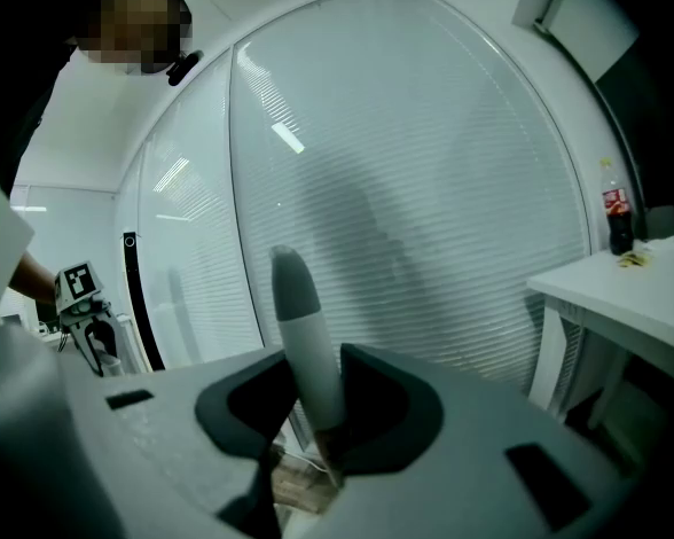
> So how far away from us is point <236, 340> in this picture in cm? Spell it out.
Sixty-two centimetres
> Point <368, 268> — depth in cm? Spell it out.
Forty-six centimetres
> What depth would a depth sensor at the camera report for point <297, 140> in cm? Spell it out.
Forty-six centimetres
